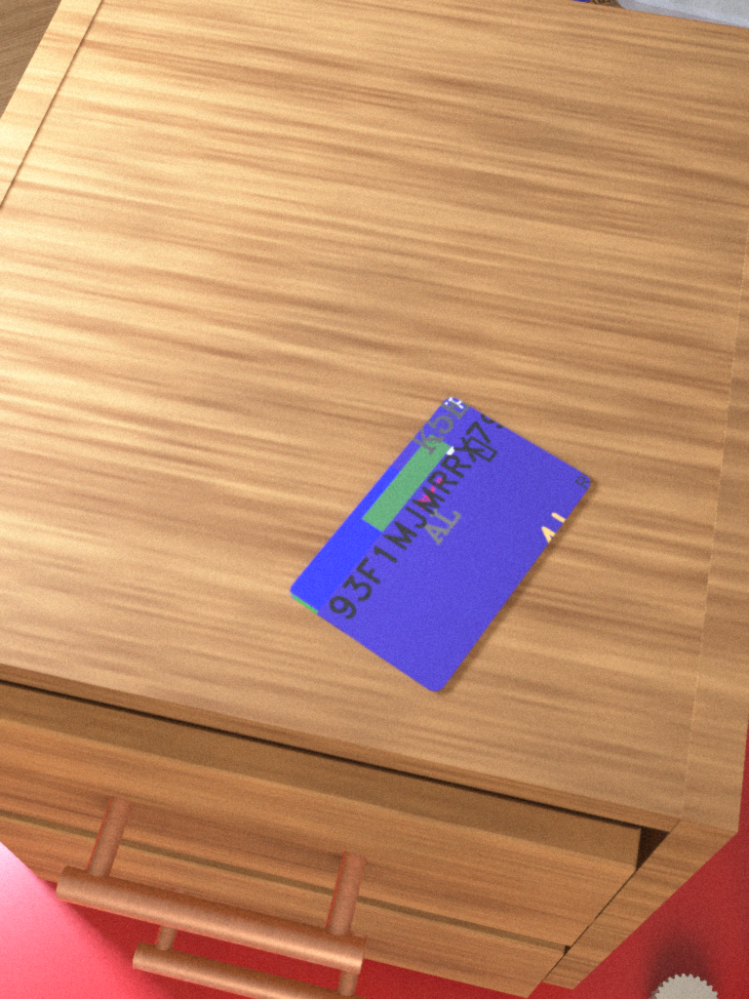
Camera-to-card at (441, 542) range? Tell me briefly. It's about 37.4 centimeters away.
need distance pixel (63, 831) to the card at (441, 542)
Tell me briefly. About 22.3 centimeters apart.
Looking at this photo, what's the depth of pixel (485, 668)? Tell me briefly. 35.5 centimeters or so.
